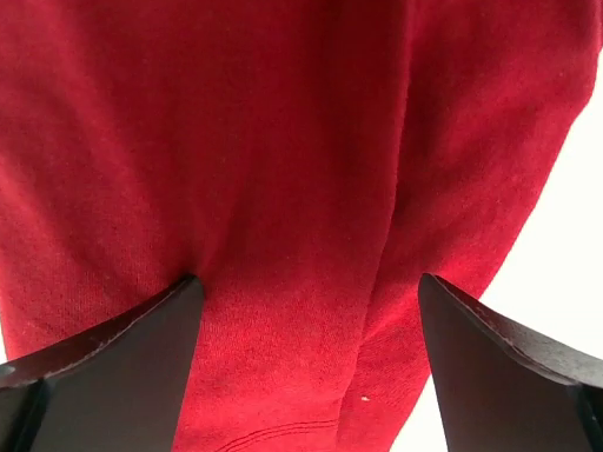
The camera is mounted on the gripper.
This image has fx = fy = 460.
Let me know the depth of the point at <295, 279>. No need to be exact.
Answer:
141 mm.
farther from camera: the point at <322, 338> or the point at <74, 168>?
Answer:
The point at <322, 338>.
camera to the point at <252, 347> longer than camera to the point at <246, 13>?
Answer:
Yes.
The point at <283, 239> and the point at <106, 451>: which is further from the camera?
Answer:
The point at <283, 239>.
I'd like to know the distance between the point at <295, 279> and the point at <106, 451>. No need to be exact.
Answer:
71 mm.
